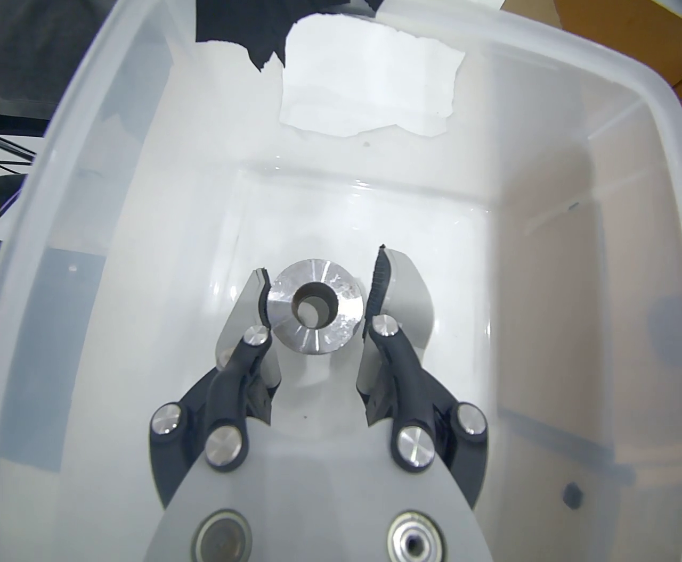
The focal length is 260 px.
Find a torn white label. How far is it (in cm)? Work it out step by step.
Position in the image: (367, 80)
Edge pixels: (285, 67), (453, 90)
Span in pixels = √((453 − 285)² + (90 − 67)²) = 170 px
True span ≈ 6.9 cm
Distance from the camera = focal length × true span / span in pixels = 260 × 6.9 / 170 = 10.6 cm
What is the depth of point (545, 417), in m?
0.109
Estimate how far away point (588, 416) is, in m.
0.090
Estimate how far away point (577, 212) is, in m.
0.110
